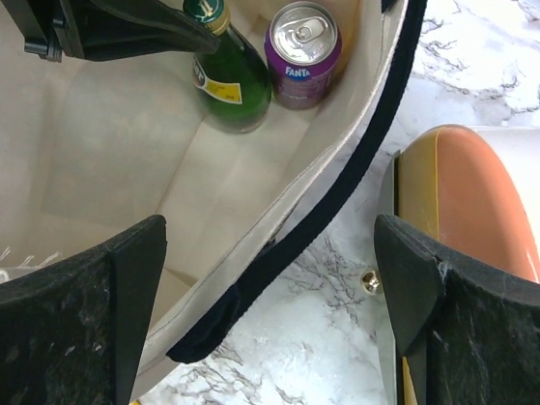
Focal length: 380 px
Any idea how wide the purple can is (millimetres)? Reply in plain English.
For the purple can, the width is 58 millimeters.
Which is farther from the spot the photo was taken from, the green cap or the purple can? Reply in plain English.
Ranking the green cap and the purple can by depth, the farther comes out as the purple can.
